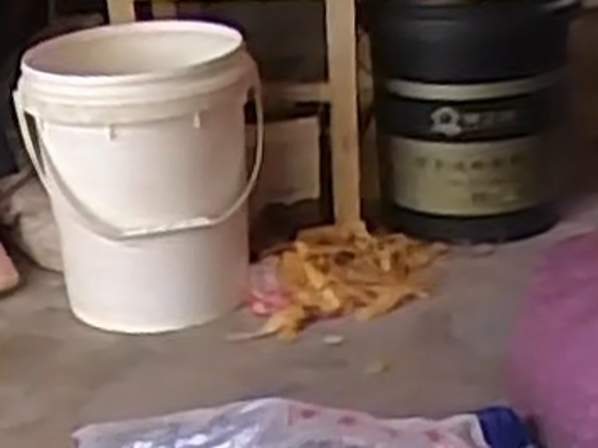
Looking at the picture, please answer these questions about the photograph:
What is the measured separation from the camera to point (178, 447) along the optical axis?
1.114 meters

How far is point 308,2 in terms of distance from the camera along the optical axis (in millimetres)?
1639

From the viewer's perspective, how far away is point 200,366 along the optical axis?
1520 mm

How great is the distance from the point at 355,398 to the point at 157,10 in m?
0.603

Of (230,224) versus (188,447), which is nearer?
(188,447)

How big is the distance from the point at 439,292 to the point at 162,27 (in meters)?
0.518

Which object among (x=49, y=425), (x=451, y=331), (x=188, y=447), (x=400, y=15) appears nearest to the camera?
(x=188, y=447)

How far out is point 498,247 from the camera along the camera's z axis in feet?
5.734

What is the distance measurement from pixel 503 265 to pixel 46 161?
64.4 cm

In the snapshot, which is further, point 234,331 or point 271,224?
point 271,224

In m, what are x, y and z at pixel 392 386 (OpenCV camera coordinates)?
(0.108, 0.190, 1.436)

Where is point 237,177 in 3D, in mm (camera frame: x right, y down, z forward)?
(-77, -59, 1535)

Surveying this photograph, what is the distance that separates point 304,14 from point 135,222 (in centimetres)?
38.8

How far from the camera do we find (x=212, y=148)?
1513mm

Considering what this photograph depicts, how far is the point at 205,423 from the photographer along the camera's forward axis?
1.123m

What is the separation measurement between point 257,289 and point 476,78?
0.424 meters

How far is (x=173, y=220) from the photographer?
1493 millimetres

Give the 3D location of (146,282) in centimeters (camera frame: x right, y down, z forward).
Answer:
(-19.2, 7.4, 153.6)

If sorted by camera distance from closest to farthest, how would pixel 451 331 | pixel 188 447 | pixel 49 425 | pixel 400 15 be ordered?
pixel 188 447 → pixel 49 425 → pixel 451 331 → pixel 400 15

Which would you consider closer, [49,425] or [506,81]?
[49,425]

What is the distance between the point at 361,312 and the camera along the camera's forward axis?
1584 millimetres

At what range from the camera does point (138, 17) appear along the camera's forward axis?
165.8cm

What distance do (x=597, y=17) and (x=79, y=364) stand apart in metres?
1.136
